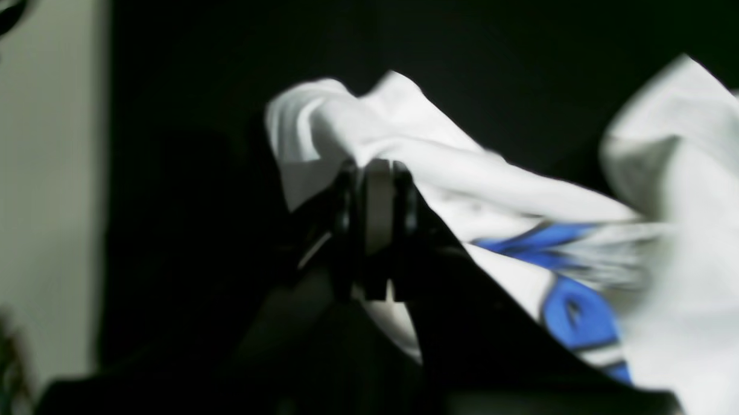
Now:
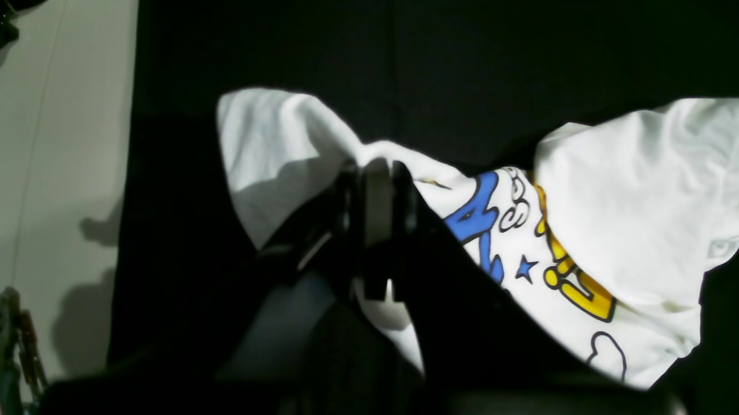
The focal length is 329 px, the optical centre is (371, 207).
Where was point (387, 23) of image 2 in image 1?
[383, 15]
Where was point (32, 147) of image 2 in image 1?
[19, 162]
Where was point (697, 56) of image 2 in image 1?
[731, 32]
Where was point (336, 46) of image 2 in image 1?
[329, 42]
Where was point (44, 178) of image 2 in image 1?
[30, 193]
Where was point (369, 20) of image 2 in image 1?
[363, 13]
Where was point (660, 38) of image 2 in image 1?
[688, 15]
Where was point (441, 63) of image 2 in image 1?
[443, 54]
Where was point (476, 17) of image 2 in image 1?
[480, 3]
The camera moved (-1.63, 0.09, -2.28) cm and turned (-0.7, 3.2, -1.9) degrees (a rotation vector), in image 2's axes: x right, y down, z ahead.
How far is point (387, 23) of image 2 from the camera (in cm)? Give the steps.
Match in image 1: (383, 15)
Lens distortion: small
Corrected for the turn = (383, 15) rotated by (0.7, -3.2, 1.9) degrees = (371, 10)
Parallax in x = 371 - 387 = -16 px
Pixels from centre = 371 - 371 = 0 px
Depth = (focal length × move right - pixels from centre × move ahead) / parallax = (329 × (-1.63) - 0 × (-2.28)) / (-16) = (-536.27 - 0) / (-16) = -536.27 / (-16) = 33.5 cm
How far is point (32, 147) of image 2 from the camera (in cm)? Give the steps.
Match in image 1: (19, 162)
Lens distortion: too large to triangulate
Depth by eye ≈ 25.6 cm
